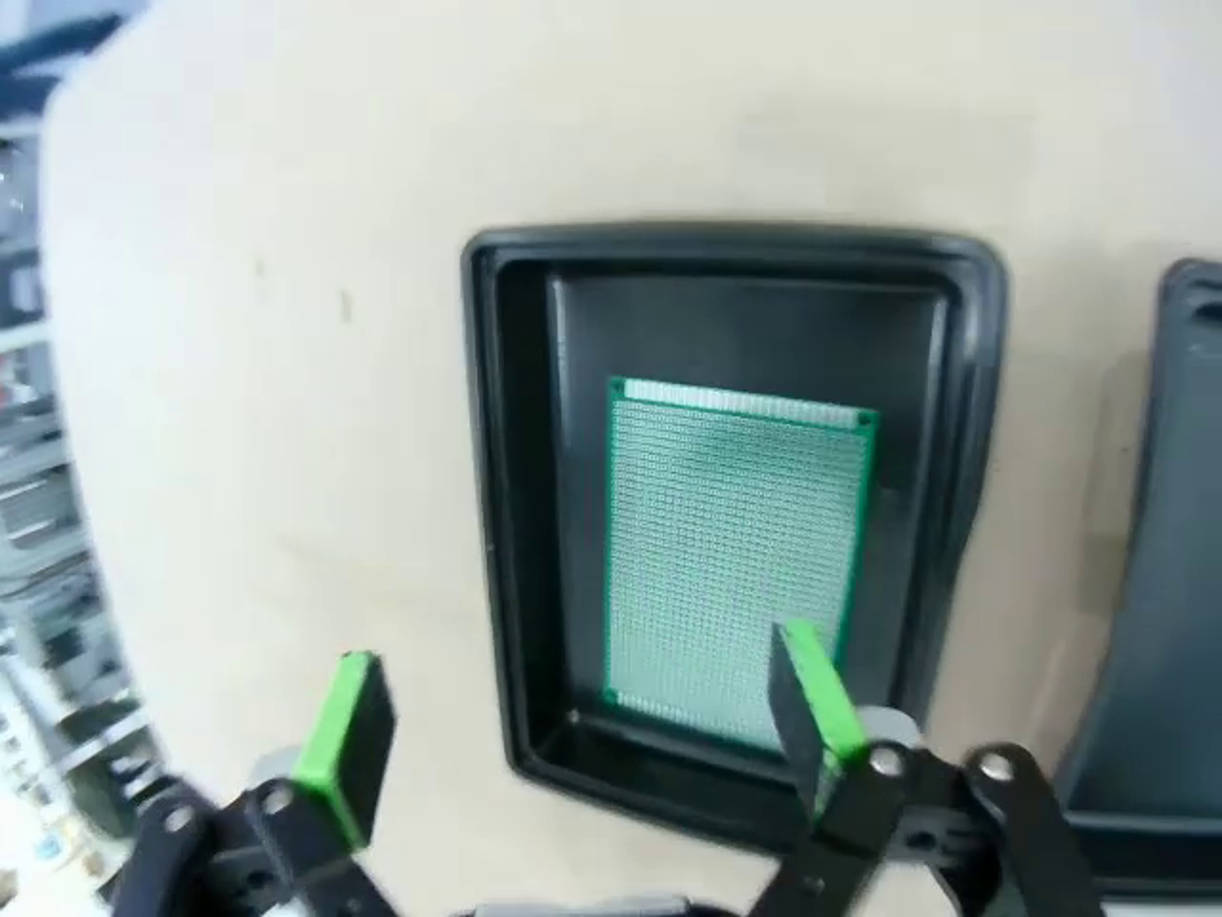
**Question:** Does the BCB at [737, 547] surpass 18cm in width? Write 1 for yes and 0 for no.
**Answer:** 0

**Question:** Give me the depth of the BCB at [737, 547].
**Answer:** roughly 20.5cm

